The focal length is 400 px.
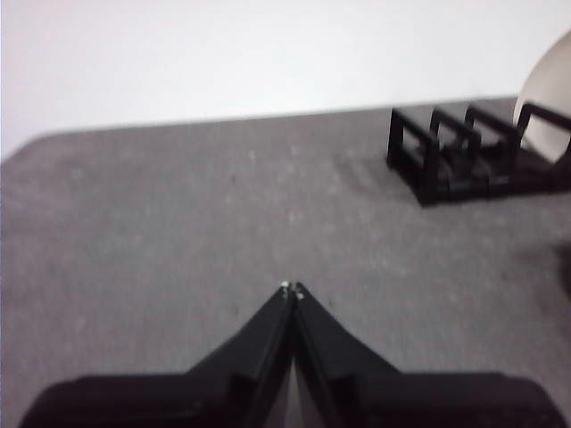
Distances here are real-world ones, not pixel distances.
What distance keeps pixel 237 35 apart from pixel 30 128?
1.299ft

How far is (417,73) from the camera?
777 mm

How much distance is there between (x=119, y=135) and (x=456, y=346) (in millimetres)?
613

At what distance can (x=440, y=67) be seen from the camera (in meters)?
0.779

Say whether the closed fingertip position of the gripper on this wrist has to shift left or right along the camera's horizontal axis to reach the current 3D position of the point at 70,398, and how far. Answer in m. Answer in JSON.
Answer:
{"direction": "left", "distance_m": 0.029}

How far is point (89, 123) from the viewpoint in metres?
0.722

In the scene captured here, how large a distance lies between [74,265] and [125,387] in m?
0.362

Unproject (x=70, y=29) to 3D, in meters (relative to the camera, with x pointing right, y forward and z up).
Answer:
(-0.354, 0.649, 0.295)

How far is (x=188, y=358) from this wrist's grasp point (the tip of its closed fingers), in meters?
0.174

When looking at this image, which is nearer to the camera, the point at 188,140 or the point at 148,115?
the point at 188,140

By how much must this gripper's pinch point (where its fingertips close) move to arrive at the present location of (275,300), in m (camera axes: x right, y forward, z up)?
(-0.005, -0.016, 0.002)

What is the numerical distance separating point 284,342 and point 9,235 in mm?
426

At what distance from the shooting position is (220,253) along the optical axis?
378 mm

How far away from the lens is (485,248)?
14.74 inches

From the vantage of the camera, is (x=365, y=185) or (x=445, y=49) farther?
(x=445, y=49)

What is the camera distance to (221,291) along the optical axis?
1.094 ft

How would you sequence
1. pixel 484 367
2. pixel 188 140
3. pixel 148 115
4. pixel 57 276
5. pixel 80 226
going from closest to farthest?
pixel 484 367 → pixel 57 276 → pixel 80 226 → pixel 188 140 → pixel 148 115

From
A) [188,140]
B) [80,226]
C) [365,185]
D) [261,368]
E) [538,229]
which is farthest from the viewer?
[188,140]

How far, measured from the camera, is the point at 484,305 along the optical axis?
1.022 feet

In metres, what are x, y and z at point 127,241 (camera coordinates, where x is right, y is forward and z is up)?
(-0.163, 0.401, -0.026)

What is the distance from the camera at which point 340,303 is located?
318 mm

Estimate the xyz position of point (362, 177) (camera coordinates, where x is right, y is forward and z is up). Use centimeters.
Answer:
(8.9, 51.0, 4.6)

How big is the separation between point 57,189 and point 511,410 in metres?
0.562

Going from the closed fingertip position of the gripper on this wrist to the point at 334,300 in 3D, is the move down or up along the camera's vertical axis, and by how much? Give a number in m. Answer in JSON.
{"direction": "down", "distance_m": 0.041}

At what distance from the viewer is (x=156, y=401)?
0.053 metres

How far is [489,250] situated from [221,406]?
1.217ft

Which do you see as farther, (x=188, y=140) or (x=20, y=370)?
(x=188, y=140)
